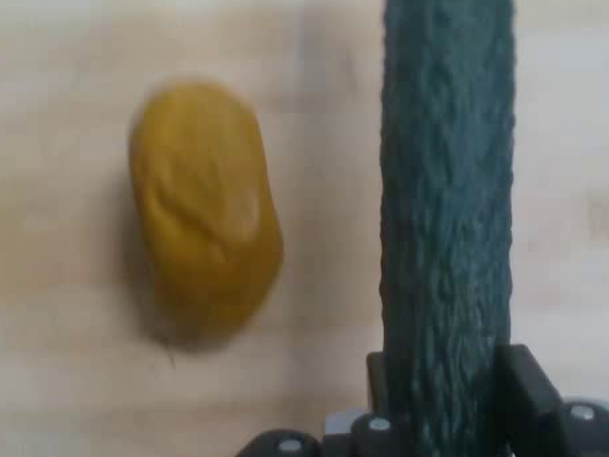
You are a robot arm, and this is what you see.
Q: How much more remote from the camera is the point at column 559, row 116 than the cucumber @ column 448, row 209? No need to be exact. Spell it out.
A: seventeen centimetres
Q: Work out how far the potato @ column 204, row 209 is from the camera's viewpoint. No need to be exact. Spell it out.
A: twenty-eight centimetres
Q: How far does the camera sit from the point at column 519, row 299? No need to be exact. Spell it out.
A: thirty-one centimetres
Q: Say how far the point at column 403, row 255 is from the potato @ column 204, row 209. No need to be exact. Spell it out.
A: twelve centimetres
Q: How far off is the point at column 187, row 128 from whoever took this picture? No need to be exact. Spell it out.
A: twenty-nine centimetres
Q: How far from the camera would you say the point at column 253, row 141 is? No need to be exact. Spell it out.
A: twenty-nine centimetres
Q: Along the viewing direction, how far away is the point at column 15, row 319? No need to be exact. Spell it out.
A: thirty-one centimetres
Q: How far is it from the point at column 519, row 299 over to the point at column 253, row 141? No need to be exact. Spell it out.
A: twelve centimetres
